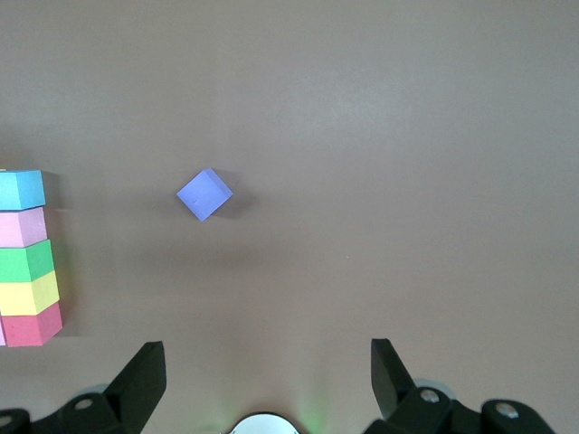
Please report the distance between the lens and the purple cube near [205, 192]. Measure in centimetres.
About 56 centimetres.
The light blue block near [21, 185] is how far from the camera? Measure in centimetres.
About 56 centimetres.
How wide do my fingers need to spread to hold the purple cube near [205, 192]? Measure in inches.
About 3 inches.
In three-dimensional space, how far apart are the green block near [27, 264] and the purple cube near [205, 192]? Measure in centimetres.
About 33 centimetres.
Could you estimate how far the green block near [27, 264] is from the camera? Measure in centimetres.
About 58 centimetres.
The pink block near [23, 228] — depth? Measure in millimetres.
About 572 millimetres.
